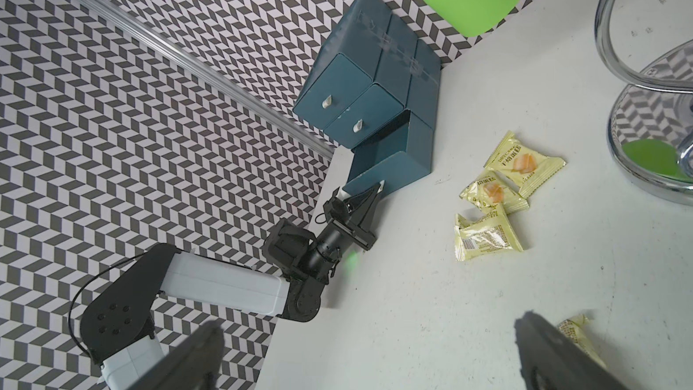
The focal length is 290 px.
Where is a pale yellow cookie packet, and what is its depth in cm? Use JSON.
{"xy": [486, 235], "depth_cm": 32.7}
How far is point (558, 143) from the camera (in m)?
0.330
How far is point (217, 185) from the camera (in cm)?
84.9
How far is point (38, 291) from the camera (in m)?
0.587
